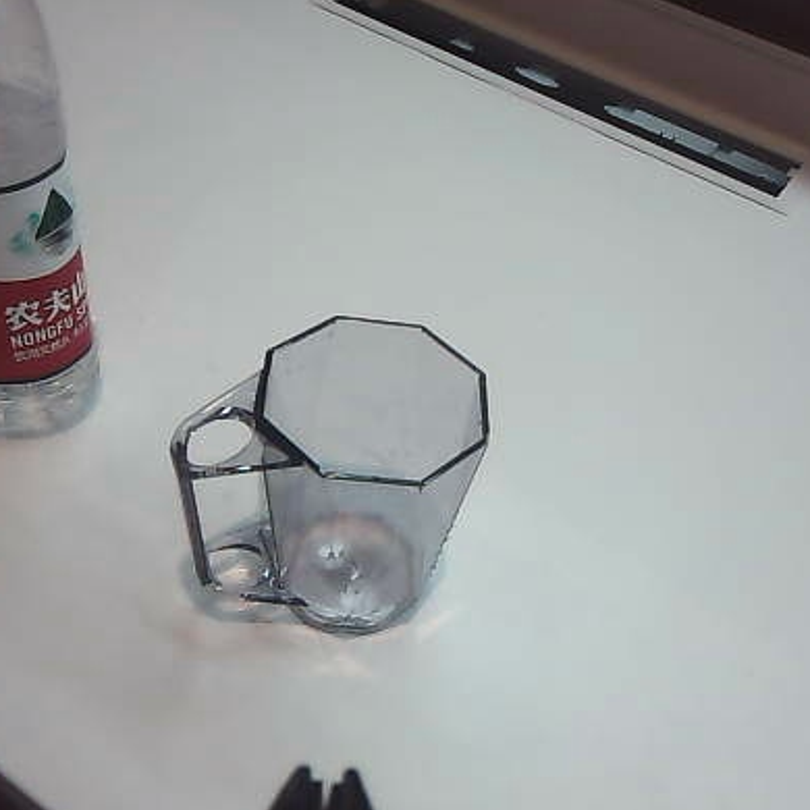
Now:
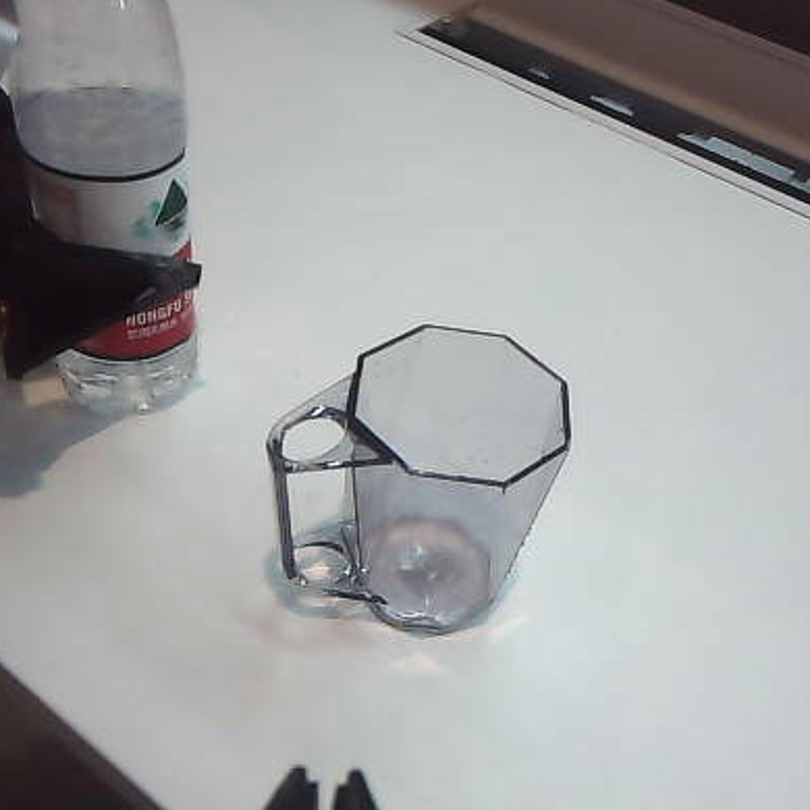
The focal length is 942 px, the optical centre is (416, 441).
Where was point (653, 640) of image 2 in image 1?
[581, 629]
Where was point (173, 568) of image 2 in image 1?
[82, 577]
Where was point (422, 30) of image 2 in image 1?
[339, 0]
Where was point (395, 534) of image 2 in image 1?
[314, 533]
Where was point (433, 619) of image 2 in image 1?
[357, 619]
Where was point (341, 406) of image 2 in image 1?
[249, 406]
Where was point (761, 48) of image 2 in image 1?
[680, 18]
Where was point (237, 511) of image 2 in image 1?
[150, 514]
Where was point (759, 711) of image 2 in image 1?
[687, 696]
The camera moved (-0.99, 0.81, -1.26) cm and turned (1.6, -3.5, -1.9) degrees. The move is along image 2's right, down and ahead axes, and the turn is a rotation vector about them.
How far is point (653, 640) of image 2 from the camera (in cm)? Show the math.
In image 1: (581, 629)
Lens distortion: small
With the camera's turn undone = (581, 629) rotated by (-1.6, 3.5, 1.9) degrees = (635, 666)
Shift in y = 666 − 640 = 26 px
Pixels from centre = 666 − 441 = 225 px
Depth = (focal length × move down − pixels from centre × move ahead) / shift = (942 × 0.81 − 225 × (-1.26)) / 26 = (763.02 − (-283.5)) / 26 = 1046.52 / 26 = 40.3 cm
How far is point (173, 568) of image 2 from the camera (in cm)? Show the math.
In image 1: (82, 577)
Lens distortion: small
With the camera's turn undone = (82, 577) rotated by (-1.6, 3.5, 1.9) degrees = (140, 591)
Shift in x = 140 − 173 = -33 px
Pixels from centre = 140 − 416 = -276 px
Depth = (focal length × move right − pixels from centre × move ahead) / shift = (942 × (-0.99) − (-276) × (-1.26)) / (-33) = (-932.58 − 347.76) / (-33) = -1280.34 / (-33) = 38.8 cm
